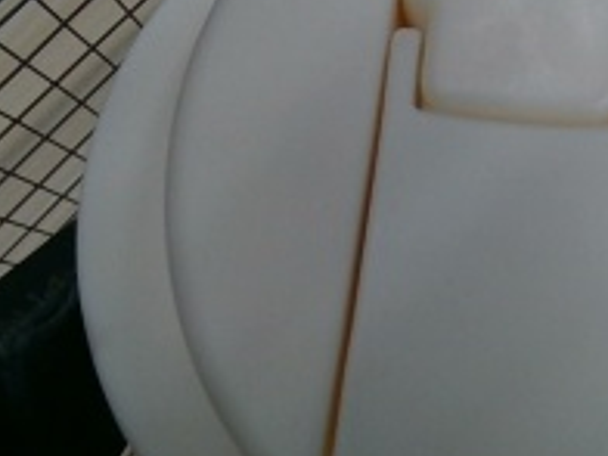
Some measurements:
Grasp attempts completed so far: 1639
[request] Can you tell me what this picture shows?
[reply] It is a blurry close-up of a rounded white object with brownish seams, with a dark area and a pale surface crossed by dark lines behind it.
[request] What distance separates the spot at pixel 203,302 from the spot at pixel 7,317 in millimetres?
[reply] 21 millimeters
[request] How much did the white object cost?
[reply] Can't tell from the photo.
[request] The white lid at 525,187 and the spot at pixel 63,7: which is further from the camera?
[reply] the spot at pixel 63,7
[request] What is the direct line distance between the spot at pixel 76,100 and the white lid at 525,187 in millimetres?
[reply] 271 millimeters
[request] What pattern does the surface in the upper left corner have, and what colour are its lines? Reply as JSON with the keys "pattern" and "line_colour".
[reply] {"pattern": "grid", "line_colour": "dark"}
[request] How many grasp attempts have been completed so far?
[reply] So far, 1639 grasp attempts have been completed.
